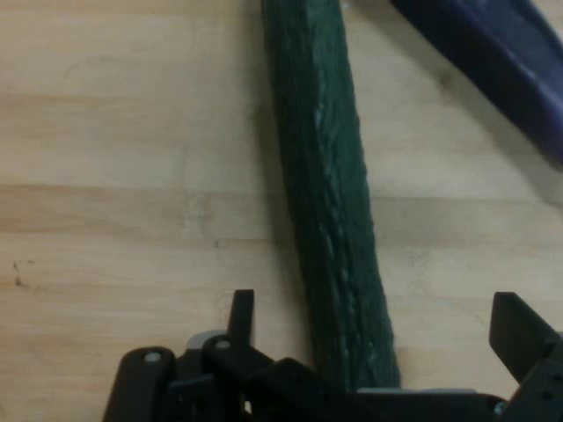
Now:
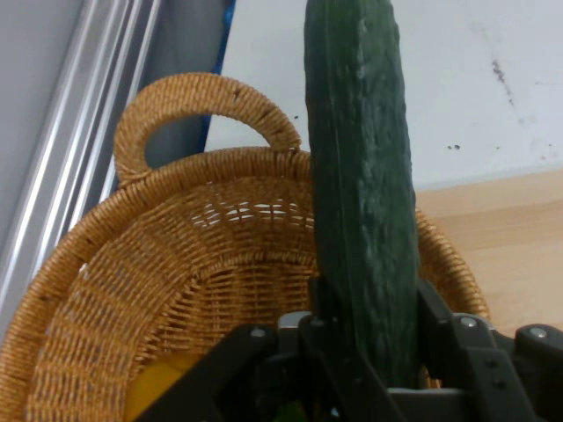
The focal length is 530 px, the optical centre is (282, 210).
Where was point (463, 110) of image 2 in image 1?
out of view
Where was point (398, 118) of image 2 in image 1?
moved
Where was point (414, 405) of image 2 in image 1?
on the gripper
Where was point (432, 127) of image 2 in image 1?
out of view
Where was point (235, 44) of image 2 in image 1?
out of view
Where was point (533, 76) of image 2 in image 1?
out of view
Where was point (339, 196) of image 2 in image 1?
moved
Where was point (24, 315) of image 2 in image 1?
out of view
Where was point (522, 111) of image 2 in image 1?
out of view
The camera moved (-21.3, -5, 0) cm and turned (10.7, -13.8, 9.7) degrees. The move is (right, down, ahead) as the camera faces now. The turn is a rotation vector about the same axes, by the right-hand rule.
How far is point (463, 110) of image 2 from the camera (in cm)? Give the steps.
In image 1: out of view, so can't triangulate
Estimated depth ≈ 36.9 cm
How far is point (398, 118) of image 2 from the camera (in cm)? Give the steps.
In image 1: it moved, so can't triangulate
Estimated depth ≈ 15.7 cm
